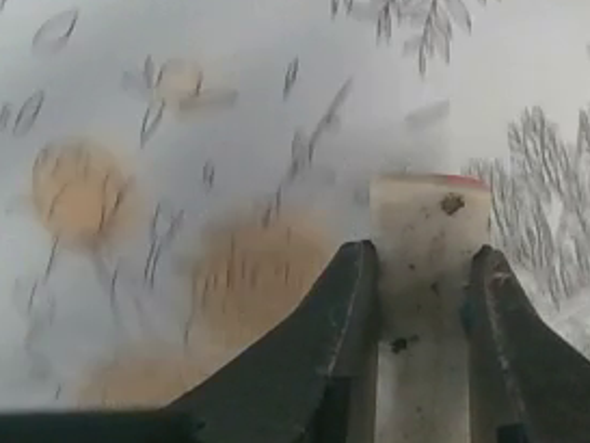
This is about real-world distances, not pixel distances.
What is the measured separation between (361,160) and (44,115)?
0.195 feet

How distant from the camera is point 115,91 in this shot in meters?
0.162

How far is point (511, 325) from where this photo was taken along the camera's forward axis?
10.2cm

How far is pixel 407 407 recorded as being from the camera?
0.461 ft

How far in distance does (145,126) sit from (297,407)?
0.094 metres

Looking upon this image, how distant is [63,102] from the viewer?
16.4cm

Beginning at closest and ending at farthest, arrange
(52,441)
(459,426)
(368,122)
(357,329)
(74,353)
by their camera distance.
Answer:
(52,441) → (357,329) → (459,426) → (368,122) → (74,353)

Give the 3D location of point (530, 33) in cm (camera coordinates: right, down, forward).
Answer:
(4.4, -3.5, 15.3)

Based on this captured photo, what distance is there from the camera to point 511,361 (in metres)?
0.091

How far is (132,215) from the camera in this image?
171 mm

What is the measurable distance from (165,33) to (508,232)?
0.249 ft

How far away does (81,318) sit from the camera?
0.587ft

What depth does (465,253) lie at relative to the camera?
0.461 feet

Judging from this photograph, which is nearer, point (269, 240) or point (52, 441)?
point (52, 441)

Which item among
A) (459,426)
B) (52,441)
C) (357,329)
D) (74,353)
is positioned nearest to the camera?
(52,441)

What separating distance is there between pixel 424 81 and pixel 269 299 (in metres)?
0.054

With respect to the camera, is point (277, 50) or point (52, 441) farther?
point (277, 50)

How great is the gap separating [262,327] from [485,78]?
0.067 m

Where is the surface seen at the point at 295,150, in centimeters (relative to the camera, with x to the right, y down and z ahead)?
(0.0, -1.4, 16.4)

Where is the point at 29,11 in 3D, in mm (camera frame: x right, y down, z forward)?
(-47, -38, 158)

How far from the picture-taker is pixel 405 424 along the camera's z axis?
0.141 metres

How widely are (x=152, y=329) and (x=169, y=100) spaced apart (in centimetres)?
4.7

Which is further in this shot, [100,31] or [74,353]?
[74,353]
